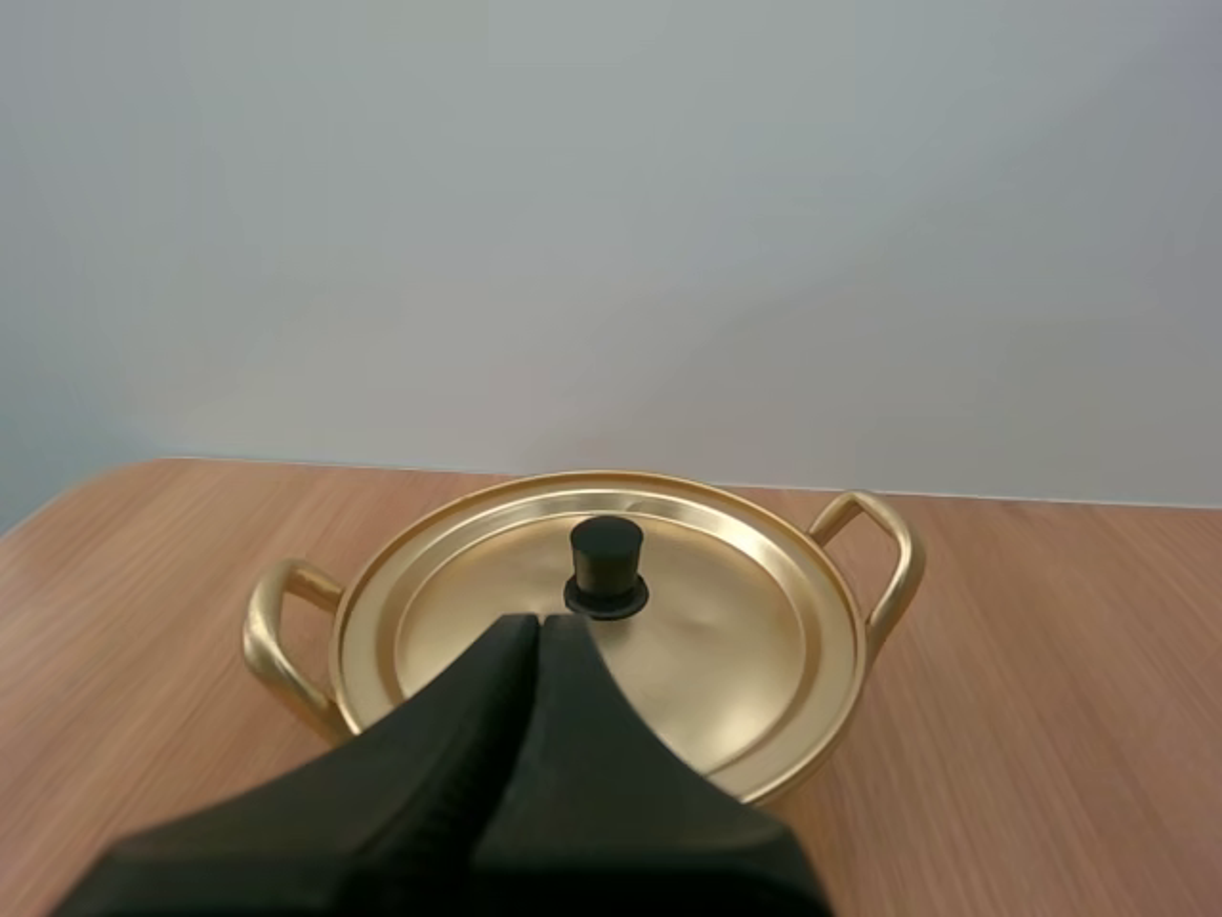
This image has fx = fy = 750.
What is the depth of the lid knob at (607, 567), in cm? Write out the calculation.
Physical size: about 3.1 cm
Edges: (607, 516), (607, 619)
Size in the image = 619 - 516 = 103 px
Depth = focal length * physical size / size in the image = 750 * 3.1 / 103 = 22.6 cm
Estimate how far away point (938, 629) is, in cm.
33.5
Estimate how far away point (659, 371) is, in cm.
41.1
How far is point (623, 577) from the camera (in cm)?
22.5
